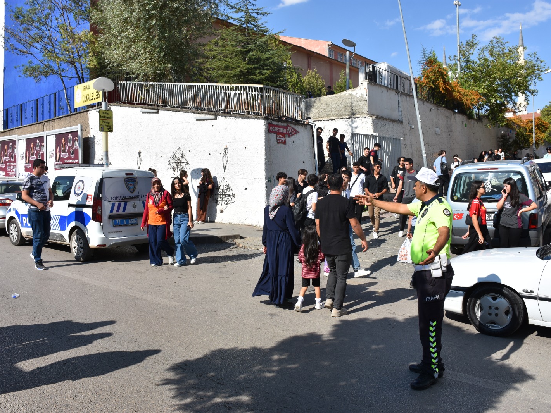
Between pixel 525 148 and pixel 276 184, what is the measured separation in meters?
27.5

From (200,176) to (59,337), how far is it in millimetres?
9920

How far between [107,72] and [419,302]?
21231 mm

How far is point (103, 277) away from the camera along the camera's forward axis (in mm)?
8188

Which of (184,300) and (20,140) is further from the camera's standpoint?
(20,140)

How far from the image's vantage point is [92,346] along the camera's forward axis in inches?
194

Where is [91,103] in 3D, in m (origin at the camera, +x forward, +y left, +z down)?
(18.60, 7.18, -4.01)

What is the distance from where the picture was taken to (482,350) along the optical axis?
4.86 metres

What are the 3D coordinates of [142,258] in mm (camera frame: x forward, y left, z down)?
(10172, 2844, 1104)

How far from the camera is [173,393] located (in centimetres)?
389

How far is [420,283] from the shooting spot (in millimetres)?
4160

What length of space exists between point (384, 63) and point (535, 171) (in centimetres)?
1170

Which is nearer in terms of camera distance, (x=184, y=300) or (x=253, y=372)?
(x=253, y=372)

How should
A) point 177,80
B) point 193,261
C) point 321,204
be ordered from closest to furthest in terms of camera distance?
point 321,204, point 193,261, point 177,80

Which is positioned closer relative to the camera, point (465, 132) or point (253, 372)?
point (253, 372)

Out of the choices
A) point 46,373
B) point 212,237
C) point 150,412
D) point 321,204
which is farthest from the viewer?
point 212,237

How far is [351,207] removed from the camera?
5982 millimetres

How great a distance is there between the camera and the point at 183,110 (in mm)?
15344

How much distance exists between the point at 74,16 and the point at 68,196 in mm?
15891

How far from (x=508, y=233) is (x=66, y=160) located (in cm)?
1779

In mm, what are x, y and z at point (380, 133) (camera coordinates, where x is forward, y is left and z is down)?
(18270, -4030, -2789)

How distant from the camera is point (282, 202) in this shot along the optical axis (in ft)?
21.5

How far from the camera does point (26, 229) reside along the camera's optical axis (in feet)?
36.1
